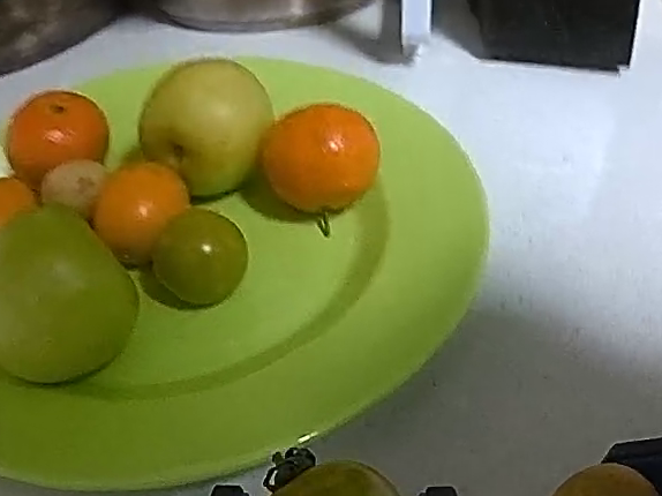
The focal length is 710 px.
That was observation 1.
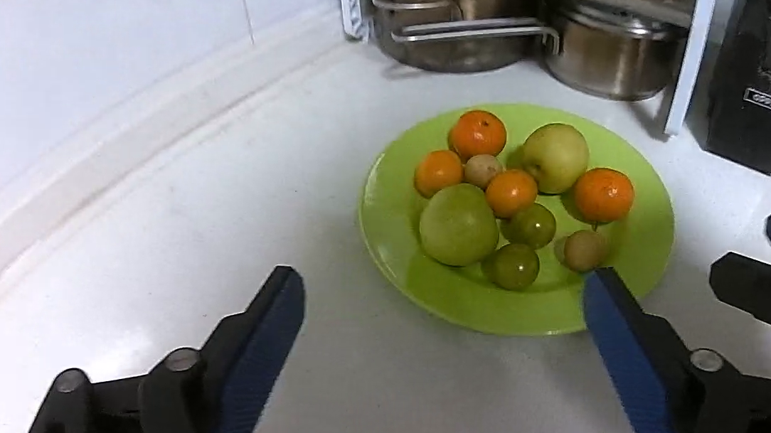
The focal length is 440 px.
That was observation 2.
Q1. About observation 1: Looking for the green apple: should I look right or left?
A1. left

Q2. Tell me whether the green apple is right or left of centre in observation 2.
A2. right

